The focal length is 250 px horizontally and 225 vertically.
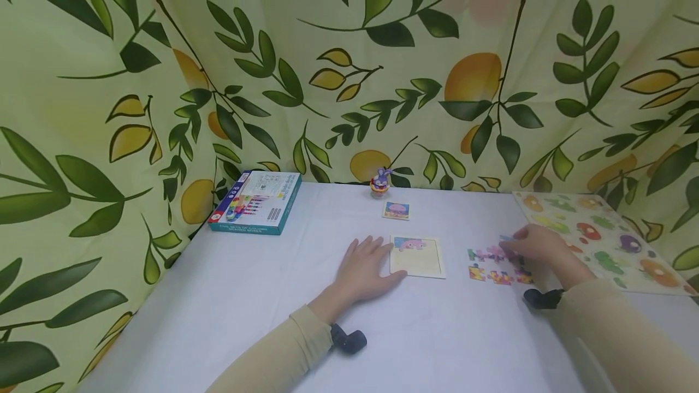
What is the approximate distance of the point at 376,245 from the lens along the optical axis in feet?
1.764

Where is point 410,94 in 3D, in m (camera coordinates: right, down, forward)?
(0.129, -0.237, 0.524)

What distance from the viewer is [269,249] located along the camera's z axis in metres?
0.563

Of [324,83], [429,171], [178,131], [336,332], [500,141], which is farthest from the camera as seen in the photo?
[429,171]

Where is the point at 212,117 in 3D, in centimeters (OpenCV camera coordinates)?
(-34.1, -22.0, 63.4)

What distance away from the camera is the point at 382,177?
2.105ft

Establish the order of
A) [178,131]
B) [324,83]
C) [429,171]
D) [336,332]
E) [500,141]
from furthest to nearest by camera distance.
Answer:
1. [429,171]
2. [500,141]
3. [324,83]
4. [178,131]
5. [336,332]

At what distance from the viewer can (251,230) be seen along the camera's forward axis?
0.588m

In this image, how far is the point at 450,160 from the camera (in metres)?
0.631

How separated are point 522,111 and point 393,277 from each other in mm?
466

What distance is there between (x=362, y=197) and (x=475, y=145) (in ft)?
1.012

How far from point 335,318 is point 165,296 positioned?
0.328 metres

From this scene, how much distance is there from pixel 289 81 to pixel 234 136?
0.233m

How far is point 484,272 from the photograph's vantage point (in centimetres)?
50.7

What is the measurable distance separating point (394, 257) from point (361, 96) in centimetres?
38.6

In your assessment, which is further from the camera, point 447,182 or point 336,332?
point 447,182

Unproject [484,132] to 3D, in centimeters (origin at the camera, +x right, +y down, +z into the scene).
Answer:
(30.9, -16.2, 57.4)

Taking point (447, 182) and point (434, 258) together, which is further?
point (447, 182)

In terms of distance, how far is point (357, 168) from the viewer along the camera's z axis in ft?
2.257

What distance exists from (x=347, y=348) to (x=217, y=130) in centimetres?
61.9

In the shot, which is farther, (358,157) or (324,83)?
(358,157)

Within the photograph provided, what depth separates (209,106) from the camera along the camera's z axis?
602 millimetres

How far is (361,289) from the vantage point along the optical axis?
445mm
